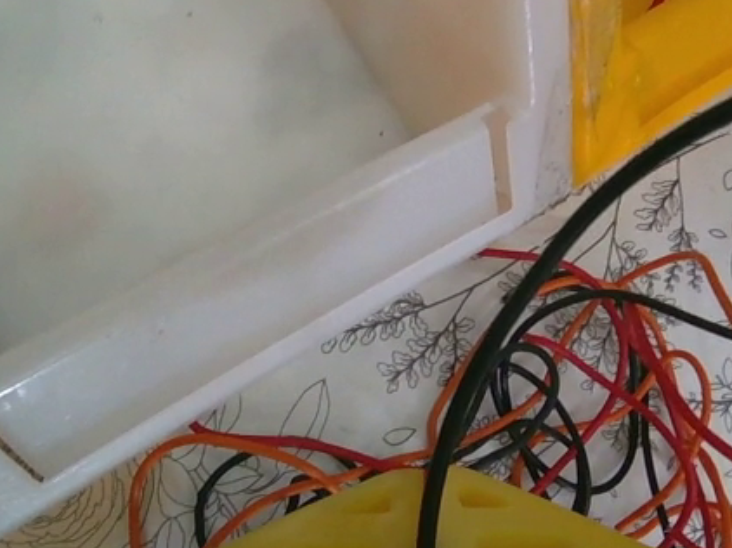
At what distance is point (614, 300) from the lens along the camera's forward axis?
16.0 cm

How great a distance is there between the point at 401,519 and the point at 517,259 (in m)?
0.093

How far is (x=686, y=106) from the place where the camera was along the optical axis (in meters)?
0.137

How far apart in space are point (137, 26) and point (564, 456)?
5.38 inches

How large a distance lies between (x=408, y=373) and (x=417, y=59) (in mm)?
67

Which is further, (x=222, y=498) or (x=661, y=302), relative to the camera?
(x=661, y=302)

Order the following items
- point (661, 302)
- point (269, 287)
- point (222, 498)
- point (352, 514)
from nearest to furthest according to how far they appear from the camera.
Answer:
point (352, 514)
point (269, 287)
point (222, 498)
point (661, 302)

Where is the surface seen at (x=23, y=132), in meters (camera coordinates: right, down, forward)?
(-0.072, -0.030, 0.146)

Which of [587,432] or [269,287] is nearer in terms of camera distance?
[269,287]

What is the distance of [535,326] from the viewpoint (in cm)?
15.7

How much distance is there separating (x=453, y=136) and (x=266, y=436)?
0.073m

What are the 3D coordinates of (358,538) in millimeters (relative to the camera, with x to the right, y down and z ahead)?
(-1, 28, 74)

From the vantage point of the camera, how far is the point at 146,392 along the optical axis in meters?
0.106

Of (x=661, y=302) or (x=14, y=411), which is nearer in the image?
(x=14, y=411)

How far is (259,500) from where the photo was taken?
0.139 m

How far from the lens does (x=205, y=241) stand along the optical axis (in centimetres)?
14.8

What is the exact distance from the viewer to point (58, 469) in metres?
0.104

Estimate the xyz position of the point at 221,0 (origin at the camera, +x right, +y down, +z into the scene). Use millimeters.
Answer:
(-34, -64, 159)

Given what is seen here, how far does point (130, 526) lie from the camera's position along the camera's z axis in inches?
5.35

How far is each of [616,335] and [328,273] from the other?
82 mm

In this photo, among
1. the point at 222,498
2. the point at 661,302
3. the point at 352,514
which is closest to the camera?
the point at 352,514

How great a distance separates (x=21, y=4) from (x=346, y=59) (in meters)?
0.072

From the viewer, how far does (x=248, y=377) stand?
0.114m
